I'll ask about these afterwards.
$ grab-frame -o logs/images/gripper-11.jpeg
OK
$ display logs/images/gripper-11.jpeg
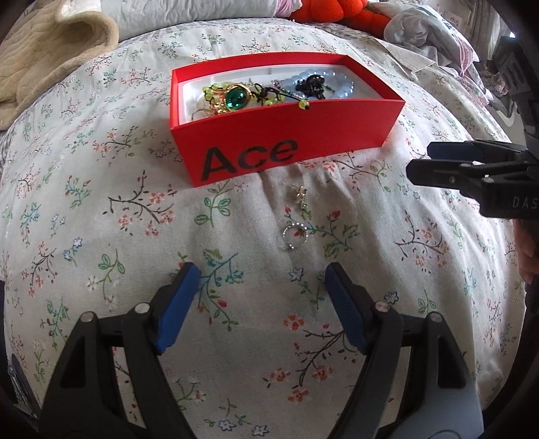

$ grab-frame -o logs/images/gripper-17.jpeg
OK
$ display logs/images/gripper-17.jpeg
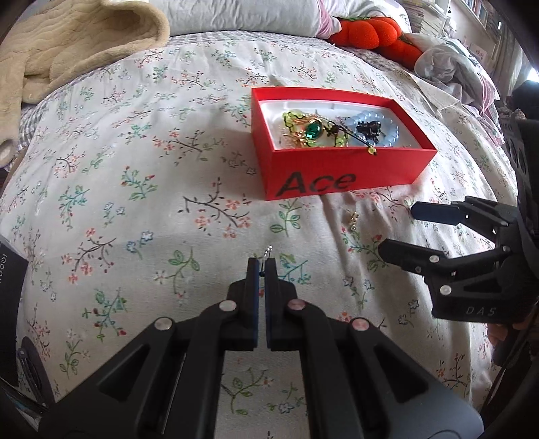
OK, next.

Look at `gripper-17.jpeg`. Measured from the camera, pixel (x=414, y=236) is 6.1 inches away.
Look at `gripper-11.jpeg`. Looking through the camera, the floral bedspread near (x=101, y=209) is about 4.8 inches away.
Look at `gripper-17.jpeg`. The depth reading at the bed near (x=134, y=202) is 6.0 inches.
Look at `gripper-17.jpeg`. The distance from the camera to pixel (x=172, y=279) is 5.0 inches.
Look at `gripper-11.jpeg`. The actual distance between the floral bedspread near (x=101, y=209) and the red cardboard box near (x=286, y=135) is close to 5.7 inches.
